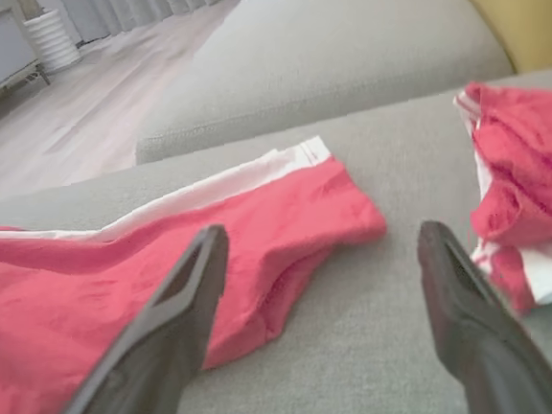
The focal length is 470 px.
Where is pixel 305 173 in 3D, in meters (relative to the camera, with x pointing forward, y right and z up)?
(0.333, 0.021, 0.023)

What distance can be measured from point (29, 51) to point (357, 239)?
334.4 centimetres

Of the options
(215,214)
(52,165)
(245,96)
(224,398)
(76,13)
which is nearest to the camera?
(224,398)

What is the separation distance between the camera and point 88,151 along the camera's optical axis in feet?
5.863

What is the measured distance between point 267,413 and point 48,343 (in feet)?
0.388

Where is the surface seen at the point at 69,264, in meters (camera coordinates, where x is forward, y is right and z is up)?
(0.319, -0.133, -0.038)

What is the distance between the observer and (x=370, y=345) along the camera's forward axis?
0.722 ft

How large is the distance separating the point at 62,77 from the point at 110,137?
5.640 feet

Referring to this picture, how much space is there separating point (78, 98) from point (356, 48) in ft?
7.442

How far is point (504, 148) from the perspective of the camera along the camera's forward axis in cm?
23.8

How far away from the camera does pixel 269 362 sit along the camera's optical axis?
0.234 m

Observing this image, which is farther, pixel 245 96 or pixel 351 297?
pixel 245 96

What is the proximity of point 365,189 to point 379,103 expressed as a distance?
318 millimetres

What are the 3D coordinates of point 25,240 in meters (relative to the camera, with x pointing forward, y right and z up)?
(0.323, -0.163, -0.022)

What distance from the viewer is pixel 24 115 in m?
2.680

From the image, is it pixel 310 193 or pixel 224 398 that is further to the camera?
pixel 310 193

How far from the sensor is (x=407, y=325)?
0.220 metres

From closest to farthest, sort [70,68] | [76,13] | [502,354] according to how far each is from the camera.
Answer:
1. [502,354]
2. [70,68]
3. [76,13]

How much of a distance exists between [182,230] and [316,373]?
15.0 cm

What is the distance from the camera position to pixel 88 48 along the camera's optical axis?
12.667 feet

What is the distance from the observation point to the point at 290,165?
0.366 m

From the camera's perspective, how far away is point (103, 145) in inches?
70.52

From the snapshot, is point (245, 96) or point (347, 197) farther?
point (245, 96)
